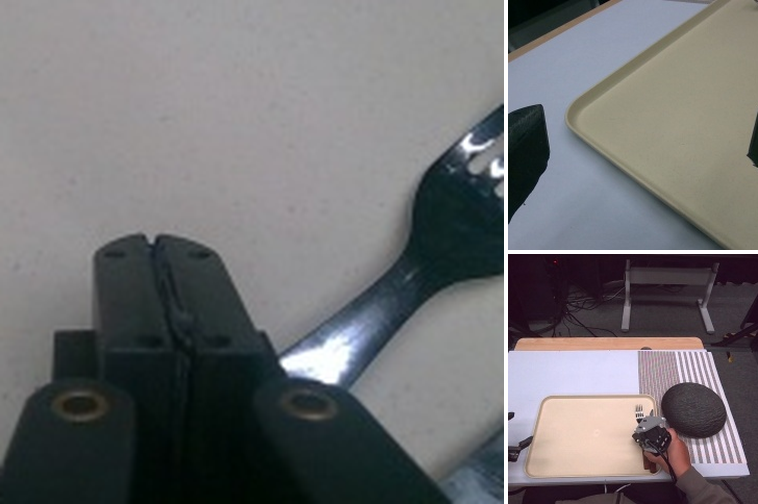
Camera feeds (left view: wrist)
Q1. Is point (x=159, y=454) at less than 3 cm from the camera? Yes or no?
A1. no

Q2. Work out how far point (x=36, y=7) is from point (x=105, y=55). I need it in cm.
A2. Taking depth into account, point (x=36, y=7) and point (x=105, y=55) are 1.8 cm apart.

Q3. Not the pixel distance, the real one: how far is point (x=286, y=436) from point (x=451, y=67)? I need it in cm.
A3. The estimated distance from point (x=451, y=67) to point (x=286, y=436) is 10.9 cm.

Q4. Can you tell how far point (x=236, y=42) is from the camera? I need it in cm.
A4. From the viewpoint of this photo, point (x=236, y=42) is 14.3 cm away.

